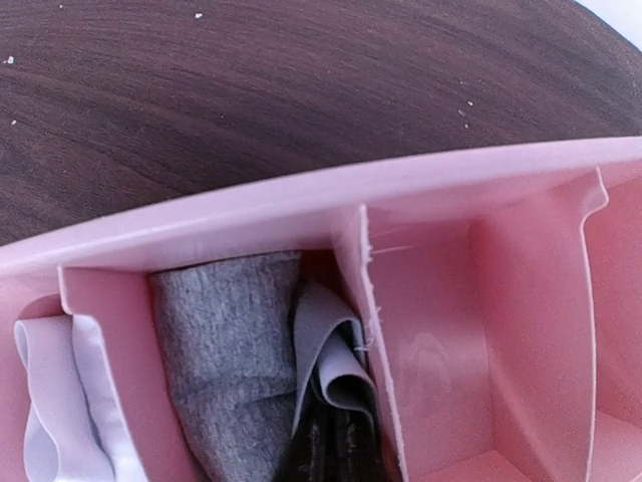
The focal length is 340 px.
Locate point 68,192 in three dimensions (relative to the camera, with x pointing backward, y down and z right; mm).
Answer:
(-129, -22, -123)

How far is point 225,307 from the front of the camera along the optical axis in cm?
8.7

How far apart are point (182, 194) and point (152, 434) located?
95mm

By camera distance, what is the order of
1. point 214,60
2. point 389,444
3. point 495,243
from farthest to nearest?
1. point 214,60
2. point 495,243
3. point 389,444

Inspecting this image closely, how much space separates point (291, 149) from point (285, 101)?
23 mm

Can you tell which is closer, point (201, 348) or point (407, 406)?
point (201, 348)

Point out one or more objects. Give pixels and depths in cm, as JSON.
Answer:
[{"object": "pink tray", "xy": [301, 216], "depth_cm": 5.6}, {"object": "grey underwear", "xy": [226, 362], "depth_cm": 8.6}]

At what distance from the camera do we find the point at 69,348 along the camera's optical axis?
0.090m

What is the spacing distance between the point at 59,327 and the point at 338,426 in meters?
0.097

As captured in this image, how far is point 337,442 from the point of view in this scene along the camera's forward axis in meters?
0.071

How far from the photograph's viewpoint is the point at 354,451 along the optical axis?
0.216ft

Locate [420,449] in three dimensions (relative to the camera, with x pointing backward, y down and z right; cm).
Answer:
(-13.0, 9.5, 4.3)

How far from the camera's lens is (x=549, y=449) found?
0.281ft

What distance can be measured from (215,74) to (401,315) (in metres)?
0.134

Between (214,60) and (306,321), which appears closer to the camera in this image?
(306,321)

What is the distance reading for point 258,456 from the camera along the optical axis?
0.265ft

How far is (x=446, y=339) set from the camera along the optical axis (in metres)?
0.134

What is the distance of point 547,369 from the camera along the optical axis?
9.1cm
